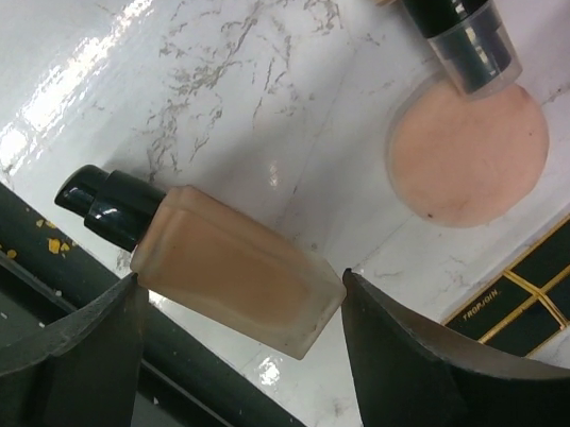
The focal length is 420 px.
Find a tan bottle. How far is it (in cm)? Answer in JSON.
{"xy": [204, 255], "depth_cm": 13.1}
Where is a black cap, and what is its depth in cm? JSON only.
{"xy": [117, 203], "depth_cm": 13.2}
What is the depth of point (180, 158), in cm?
15.7
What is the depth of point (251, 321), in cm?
13.7
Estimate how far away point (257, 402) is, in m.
0.197
